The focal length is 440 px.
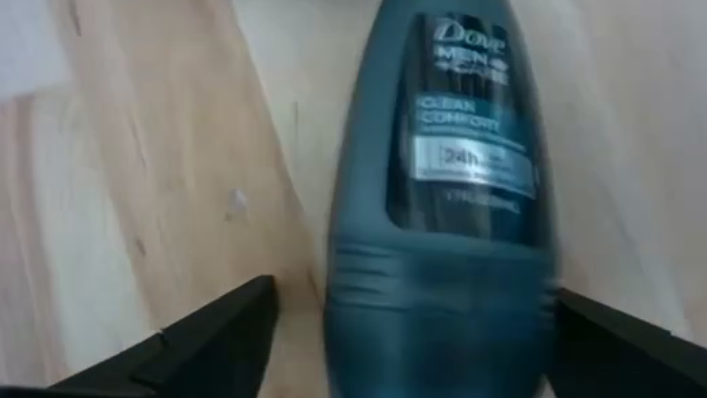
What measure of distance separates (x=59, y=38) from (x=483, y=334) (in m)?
0.116

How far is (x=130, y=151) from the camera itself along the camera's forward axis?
10.7 centimetres

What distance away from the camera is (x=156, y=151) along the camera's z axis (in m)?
0.108

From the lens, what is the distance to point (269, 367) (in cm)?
10.7

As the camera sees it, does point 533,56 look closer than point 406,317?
No

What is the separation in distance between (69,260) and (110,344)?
22mm

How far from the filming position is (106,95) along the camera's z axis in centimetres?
10.7

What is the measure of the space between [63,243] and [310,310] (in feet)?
0.197

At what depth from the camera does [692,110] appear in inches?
5.05

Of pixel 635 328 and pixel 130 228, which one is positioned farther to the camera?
pixel 130 228

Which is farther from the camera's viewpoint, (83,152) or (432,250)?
(83,152)

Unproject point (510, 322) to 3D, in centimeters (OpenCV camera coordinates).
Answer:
(2.8, 2.2, 7.7)

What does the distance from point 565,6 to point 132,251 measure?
133 millimetres

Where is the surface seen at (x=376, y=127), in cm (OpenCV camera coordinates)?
(0.4, -1.3, 8.2)

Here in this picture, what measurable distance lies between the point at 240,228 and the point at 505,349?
67mm

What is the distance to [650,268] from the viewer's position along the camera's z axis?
0.123 metres

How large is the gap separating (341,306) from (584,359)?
48mm

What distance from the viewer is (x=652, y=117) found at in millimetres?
126

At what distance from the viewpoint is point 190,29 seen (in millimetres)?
111

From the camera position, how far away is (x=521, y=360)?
77 millimetres

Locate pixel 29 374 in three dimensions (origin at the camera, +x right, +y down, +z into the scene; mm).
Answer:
(-75, 40, 100)
